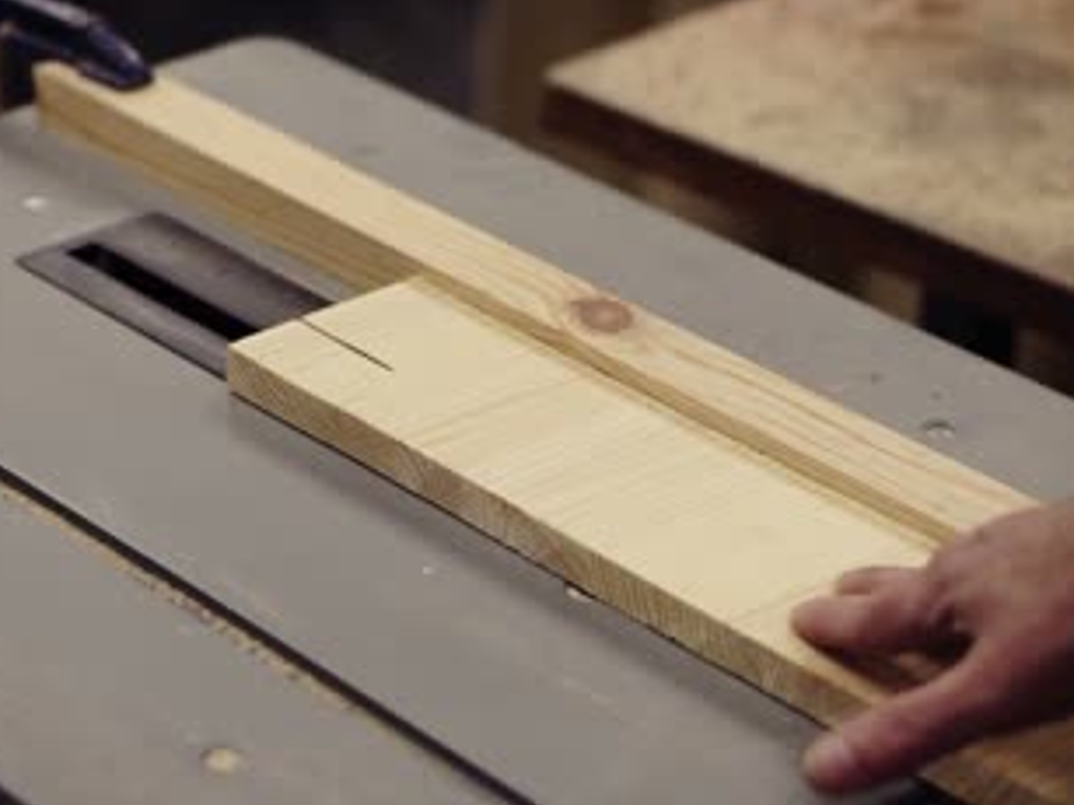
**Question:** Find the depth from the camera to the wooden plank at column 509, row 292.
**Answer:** It's about 6.7 ft away.

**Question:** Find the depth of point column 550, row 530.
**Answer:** Roughly 6.1 ft from the viewpoint.

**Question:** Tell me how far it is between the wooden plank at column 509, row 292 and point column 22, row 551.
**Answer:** Approximately 1.0 ft.

